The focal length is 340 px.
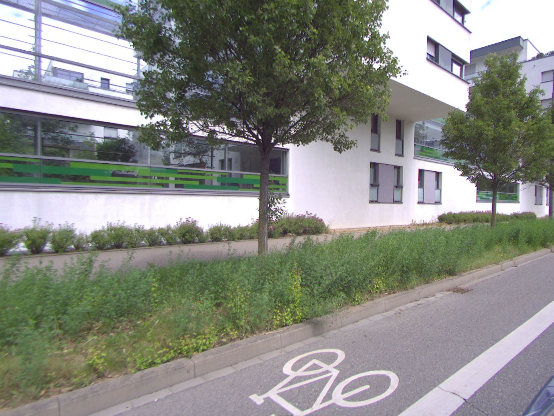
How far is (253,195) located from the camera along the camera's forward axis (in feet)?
46.8

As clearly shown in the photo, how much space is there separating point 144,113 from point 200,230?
7568 millimetres

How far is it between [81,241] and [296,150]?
9450mm

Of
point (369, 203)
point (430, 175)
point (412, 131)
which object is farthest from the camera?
point (430, 175)

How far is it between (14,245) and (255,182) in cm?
835

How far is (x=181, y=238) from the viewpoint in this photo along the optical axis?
35.7 feet

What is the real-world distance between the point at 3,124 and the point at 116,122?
3.04 m

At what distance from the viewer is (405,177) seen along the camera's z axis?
71.1ft

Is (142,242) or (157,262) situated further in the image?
(142,242)

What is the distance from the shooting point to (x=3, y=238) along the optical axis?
809 cm

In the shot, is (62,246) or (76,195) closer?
(62,246)

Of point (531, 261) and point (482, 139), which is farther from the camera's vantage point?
point (482, 139)

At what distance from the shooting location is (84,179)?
10.5 m

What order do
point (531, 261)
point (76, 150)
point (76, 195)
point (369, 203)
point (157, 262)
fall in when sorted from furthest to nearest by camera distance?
point (369, 203) → point (76, 150) → point (76, 195) → point (531, 261) → point (157, 262)

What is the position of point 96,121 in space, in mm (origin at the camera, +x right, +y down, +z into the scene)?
(-5471, -2537, 10605)

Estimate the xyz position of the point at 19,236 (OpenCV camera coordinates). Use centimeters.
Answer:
(-615, 66, 847)

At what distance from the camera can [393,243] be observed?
5850 millimetres

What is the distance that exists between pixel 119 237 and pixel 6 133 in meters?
3.87

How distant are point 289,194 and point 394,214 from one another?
866cm

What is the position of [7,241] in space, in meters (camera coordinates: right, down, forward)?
(-6.18, 0.74, 8.15)

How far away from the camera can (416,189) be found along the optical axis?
22.6m

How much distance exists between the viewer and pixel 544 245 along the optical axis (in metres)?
11.3

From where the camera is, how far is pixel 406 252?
5893 mm
